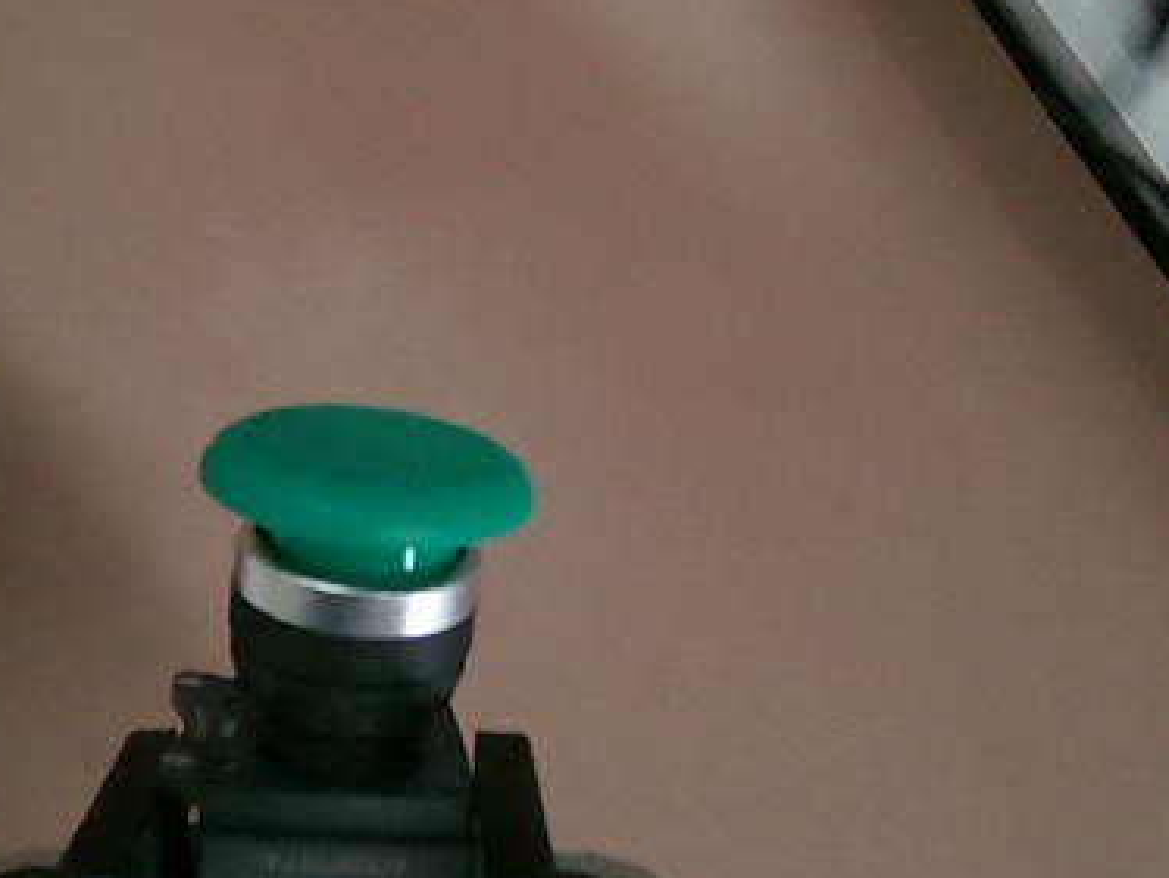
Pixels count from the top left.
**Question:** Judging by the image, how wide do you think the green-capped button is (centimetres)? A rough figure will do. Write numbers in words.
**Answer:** Four centimetres

